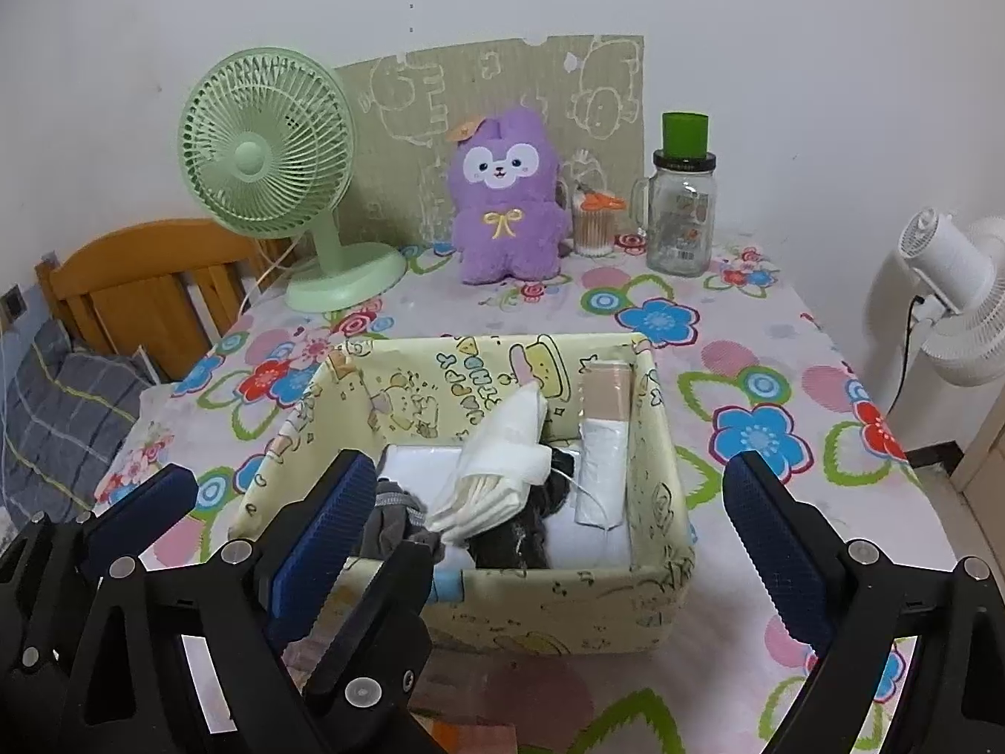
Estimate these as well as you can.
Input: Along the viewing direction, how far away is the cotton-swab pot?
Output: Maybe 55.1 centimeters.
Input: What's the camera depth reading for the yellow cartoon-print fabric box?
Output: The camera is 15.1 centimeters from the yellow cartoon-print fabric box.
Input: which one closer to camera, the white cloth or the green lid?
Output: The white cloth sits closer.
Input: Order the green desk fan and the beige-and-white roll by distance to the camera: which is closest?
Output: The beige-and-white roll is closer to the camera.
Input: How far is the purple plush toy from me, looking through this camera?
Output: Depth: 49.9 centimeters.
